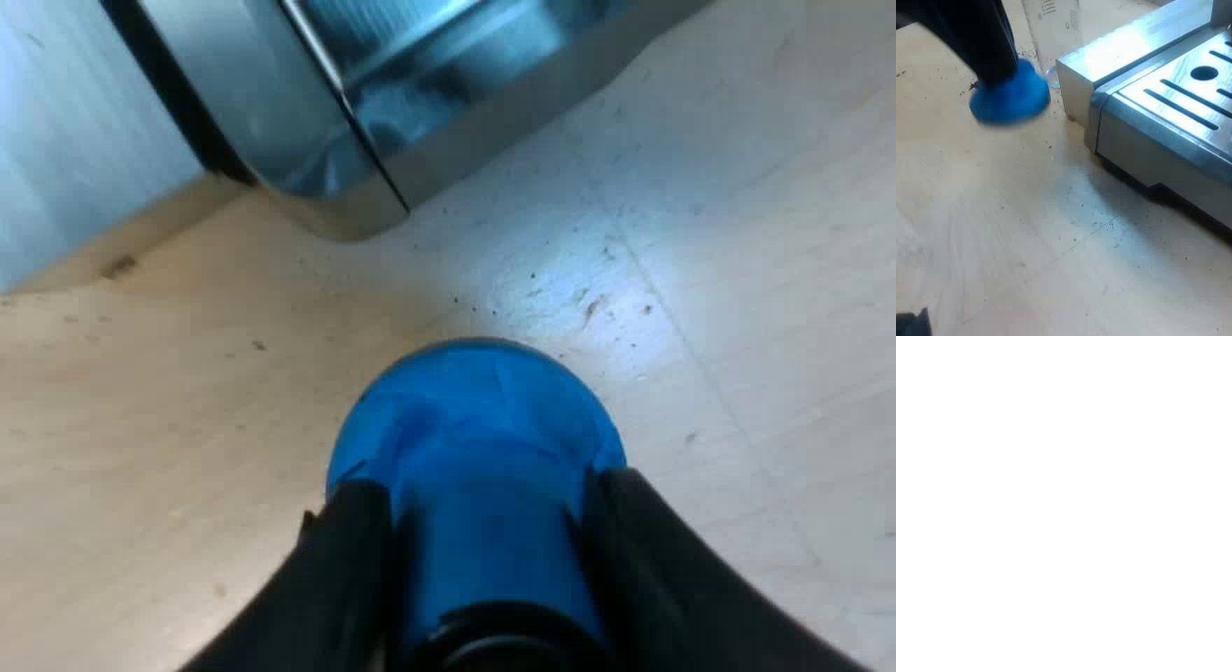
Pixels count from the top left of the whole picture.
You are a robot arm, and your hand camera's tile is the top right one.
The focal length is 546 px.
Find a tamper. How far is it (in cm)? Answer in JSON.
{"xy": [1011, 95], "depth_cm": 31.5}
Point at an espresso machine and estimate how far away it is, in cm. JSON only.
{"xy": [1231, 129], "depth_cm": 33.2}
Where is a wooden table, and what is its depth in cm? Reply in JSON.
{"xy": [1007, 254], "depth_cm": 36.3}
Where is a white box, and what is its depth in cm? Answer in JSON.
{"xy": [1052, 22], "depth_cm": 45.0}
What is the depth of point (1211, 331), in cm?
30.3
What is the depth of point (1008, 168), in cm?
42.7
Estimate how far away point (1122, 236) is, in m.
0.36
